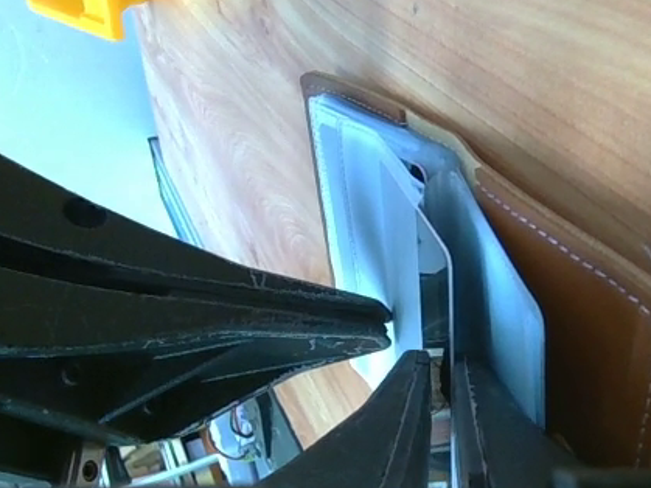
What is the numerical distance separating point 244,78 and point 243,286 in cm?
17.3

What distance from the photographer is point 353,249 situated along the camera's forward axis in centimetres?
20.2

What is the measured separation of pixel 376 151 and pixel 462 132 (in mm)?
26

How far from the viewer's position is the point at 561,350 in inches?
4.64

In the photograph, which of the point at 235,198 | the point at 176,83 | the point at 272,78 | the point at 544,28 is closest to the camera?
the point at 544,28

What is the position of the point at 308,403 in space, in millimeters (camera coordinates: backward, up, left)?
(-382, -91, 9)

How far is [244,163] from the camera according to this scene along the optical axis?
370mm

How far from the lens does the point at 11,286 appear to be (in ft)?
0.502

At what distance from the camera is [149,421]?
0.658 feet

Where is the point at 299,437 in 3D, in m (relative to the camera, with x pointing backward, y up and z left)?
(-0.440, -0.127, 0.016)

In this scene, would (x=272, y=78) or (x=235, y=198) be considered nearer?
(x=272, y=78)

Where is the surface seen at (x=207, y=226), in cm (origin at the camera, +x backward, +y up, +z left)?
(-56.7, 1.4, 9.2)

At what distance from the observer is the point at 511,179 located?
0.438 feet

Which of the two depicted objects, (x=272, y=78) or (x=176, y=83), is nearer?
(x=272, y=78)

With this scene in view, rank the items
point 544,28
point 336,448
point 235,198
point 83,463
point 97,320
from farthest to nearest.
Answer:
point 235,198
point 83,463
point 97,320
point 544,28
point 336,448

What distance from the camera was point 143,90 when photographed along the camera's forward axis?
0.764 m

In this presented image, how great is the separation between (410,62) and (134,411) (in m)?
0.122

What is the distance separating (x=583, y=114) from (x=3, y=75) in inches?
27.58

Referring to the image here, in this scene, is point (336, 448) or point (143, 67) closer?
point (336, 448)

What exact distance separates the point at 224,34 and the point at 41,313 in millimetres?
218

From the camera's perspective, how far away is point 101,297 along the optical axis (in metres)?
0.161

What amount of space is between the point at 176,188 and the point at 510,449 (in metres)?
0.643

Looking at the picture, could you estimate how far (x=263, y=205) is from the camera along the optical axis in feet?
1.163
